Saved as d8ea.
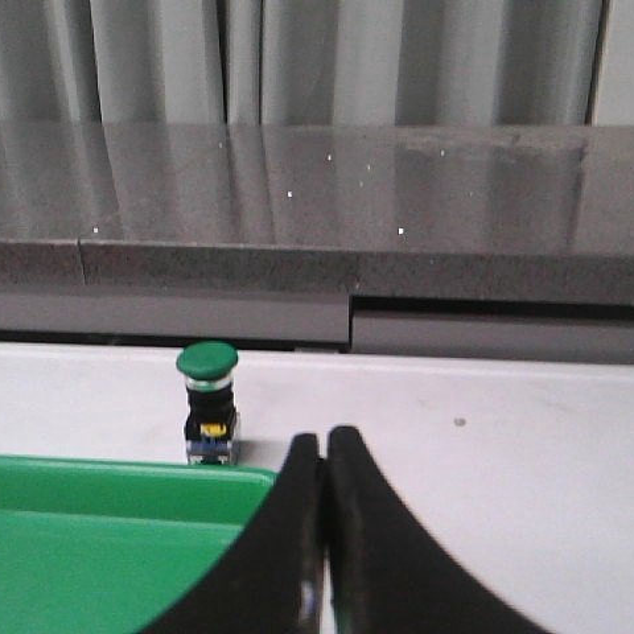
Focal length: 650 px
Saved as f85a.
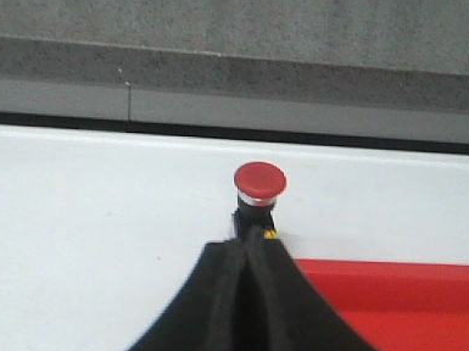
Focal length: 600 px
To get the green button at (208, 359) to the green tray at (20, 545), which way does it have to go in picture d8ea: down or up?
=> down
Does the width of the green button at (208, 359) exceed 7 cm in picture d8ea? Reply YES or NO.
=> NO
